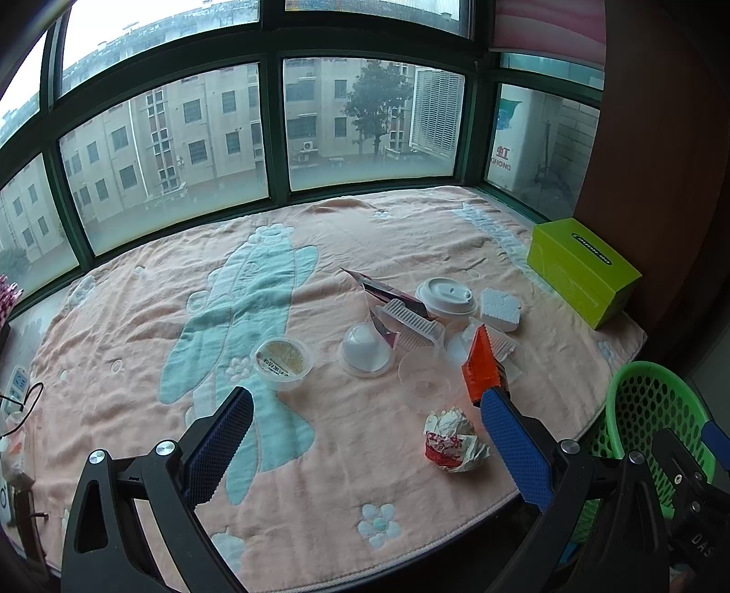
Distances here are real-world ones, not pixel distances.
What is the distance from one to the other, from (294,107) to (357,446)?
2.328 feet

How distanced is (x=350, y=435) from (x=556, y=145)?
1.33 metres

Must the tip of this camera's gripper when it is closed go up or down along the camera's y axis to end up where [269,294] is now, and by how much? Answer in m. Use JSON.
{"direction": "up", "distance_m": 0.059}

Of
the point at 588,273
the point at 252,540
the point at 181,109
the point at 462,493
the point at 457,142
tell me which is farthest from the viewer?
the point at 457,142

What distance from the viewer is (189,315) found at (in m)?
0.38

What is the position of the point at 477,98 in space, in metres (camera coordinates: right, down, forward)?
(0.352, -0.661, 0.635)

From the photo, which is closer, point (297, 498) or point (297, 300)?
point (297, 498)

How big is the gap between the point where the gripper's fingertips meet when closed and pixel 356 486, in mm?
157

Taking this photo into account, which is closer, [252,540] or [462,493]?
[252,540]

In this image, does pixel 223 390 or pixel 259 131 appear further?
pixel 259 131

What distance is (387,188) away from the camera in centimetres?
76.5

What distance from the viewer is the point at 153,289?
42.7 cm

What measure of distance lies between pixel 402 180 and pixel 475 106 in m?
0.36

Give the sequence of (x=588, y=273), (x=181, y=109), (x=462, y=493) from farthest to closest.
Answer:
(x=181, y=109)
(x=588, y=273)
(x=462, y=493)

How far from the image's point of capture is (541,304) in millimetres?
408

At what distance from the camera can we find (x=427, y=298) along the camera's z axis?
38.2 centimetres

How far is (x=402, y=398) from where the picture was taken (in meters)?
0.29

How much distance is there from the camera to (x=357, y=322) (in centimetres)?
38.0

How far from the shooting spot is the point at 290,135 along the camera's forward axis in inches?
23.13

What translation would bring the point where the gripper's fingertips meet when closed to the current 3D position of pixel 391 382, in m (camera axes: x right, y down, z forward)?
(0.031, 0.046, 0.178)

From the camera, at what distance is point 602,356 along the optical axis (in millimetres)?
317

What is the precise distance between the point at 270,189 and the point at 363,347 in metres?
0.53

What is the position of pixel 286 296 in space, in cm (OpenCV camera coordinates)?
(-11.6, -2.1, 40.7)

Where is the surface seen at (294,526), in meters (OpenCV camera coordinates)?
(-0.062, 0.192, 0.190)

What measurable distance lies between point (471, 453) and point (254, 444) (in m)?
0.21

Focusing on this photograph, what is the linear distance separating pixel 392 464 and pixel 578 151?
137.9cm

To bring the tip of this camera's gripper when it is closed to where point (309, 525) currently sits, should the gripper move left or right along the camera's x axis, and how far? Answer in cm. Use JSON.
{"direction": "left", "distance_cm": 4.8}
